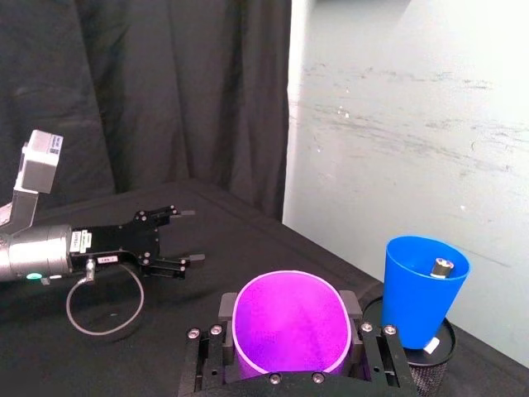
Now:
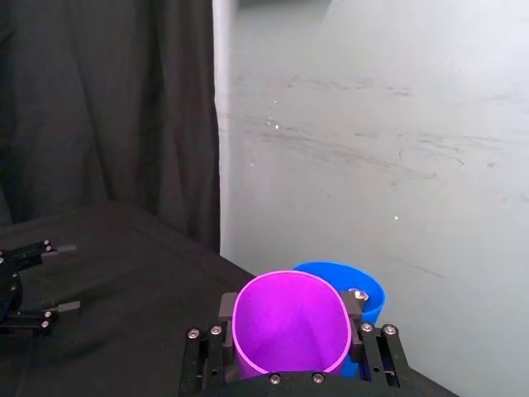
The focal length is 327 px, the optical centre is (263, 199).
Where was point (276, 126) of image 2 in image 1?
[346, 115]
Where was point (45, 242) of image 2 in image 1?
[171, 207]
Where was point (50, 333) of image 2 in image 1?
[184, 276]
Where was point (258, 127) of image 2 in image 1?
[327, 115]
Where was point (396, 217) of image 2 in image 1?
[463, 207]
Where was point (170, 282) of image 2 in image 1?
[254, 250]
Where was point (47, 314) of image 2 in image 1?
[183, 262]
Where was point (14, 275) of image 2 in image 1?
[155, 229]
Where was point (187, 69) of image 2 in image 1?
[264, 60]
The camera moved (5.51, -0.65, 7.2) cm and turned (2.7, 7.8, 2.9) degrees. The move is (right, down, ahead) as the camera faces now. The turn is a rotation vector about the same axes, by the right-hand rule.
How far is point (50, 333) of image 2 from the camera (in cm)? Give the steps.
In image 1: (184, 276)
Lens distortion: small
Corrected for the turn = (184, 276) rotated by (-2.7, -7.8, -2.9) degrees = (138, 302)
Disparity in x = 138 - 50 = 88 px
Pixels from centre = 138 - 263 = -125 px
Depth = (focal length * move right - pixels from centre * move ahead) / disparity = (327 * 5.51 - (-125) * 7.2) / 88 = (1801.77 - (-900)) / 88 = 2701.77 / 88 = 30.7 cm
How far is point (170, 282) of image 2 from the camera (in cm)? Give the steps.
In image 1: (254, 250)
Lens distortion: small
Corrected for the turn = (254, 250) rotated by (-2.7, -7.8, -2.9) degrees = (212, 268)
Disparity in x = 212 - 170 = 42 px
Pixels from centre = 212 - 263 = -51 px
Depth = (focal length * move right - pixels from centre * move ahead) / disparity = (327 * 5.51 - (-51) * 7.2) / 42 = (1801.77 - (-367.2)) / 42 = 2168.97 / 42 = 51.6 cm
